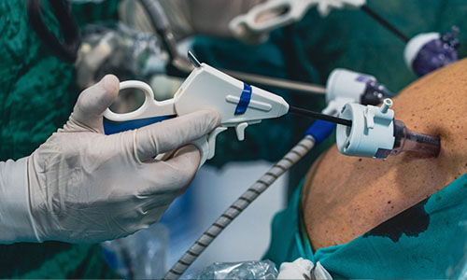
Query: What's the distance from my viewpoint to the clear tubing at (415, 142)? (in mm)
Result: about 599 mm
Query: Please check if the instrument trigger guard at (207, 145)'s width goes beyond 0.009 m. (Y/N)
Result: Y
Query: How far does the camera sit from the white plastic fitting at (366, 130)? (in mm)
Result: about 578 mm
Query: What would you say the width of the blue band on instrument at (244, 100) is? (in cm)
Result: about 0.9 cm
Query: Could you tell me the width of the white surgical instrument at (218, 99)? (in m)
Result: about 0.091 m
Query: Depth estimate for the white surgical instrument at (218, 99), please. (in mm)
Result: about 592 mm
